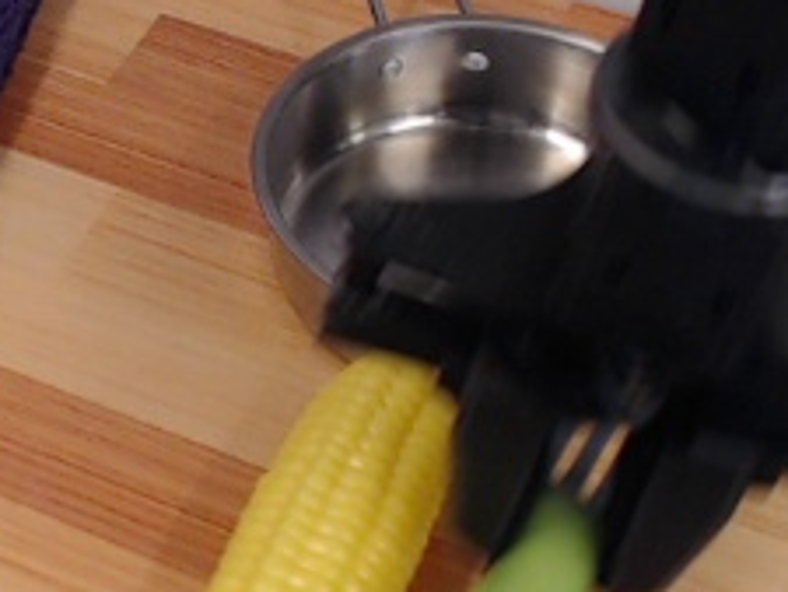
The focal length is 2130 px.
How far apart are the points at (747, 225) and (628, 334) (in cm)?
3.1
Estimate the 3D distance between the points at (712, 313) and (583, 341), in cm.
2.2
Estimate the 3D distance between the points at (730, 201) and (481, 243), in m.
0.058
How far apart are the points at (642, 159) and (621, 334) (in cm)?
4.4
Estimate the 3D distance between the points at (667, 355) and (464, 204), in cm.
4.2
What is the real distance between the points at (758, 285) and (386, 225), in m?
0.061
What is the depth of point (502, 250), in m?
0.347
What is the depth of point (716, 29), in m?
0.291
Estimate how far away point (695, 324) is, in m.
0.328
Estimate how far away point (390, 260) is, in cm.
34.6
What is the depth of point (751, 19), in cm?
28.4
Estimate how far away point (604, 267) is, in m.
0.326
